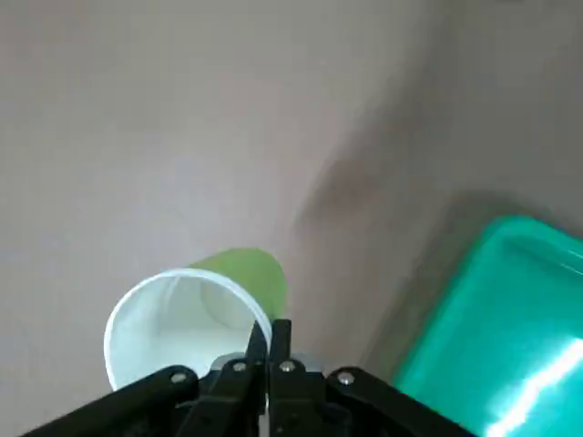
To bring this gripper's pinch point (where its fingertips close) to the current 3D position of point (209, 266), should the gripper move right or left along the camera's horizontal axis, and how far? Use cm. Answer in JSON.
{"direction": "left", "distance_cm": 2.9}

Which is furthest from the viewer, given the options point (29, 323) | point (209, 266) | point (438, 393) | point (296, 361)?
point (29, 323)

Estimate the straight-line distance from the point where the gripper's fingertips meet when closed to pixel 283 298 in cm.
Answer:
5.6

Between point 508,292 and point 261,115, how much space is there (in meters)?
0.298

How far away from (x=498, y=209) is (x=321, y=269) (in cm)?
18.4

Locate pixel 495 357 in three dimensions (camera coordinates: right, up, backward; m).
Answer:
(0.203, -0.135, -0.352)

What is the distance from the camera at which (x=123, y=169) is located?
0.362 m

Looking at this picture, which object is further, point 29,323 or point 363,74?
point 29,323

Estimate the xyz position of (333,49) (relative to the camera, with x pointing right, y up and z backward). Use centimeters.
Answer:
(3.8, 16.4, -33.1)

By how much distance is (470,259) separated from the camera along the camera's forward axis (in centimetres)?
33.6

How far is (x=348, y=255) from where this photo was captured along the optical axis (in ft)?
1.193

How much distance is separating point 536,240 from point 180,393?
0.331 meters

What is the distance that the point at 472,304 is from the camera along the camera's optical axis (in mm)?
348

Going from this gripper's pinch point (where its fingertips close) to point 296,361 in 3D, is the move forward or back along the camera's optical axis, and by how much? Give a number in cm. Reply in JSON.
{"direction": "back", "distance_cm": 4.6}

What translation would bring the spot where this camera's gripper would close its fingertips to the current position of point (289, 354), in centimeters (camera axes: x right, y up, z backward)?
(0.7, 0.7, 3.7)

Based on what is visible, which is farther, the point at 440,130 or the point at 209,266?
the point at 440,130

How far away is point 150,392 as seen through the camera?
9.5 cm

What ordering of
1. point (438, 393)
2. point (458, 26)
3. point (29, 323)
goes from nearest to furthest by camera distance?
point (458, 26)
point (438, 393)
point (29, 323)

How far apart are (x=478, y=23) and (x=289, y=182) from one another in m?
0.226

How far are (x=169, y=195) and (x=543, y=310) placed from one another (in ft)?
1.274

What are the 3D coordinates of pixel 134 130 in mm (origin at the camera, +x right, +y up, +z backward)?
(-160, 94, -355)

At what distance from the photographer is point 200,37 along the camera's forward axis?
337 millimetres

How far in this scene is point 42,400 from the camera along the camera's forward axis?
414 millimetres

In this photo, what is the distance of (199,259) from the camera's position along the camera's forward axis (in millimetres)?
372

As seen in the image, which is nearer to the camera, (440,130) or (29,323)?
(440,130)

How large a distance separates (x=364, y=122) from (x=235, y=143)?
0.128 m

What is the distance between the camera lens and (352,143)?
1.129 feet
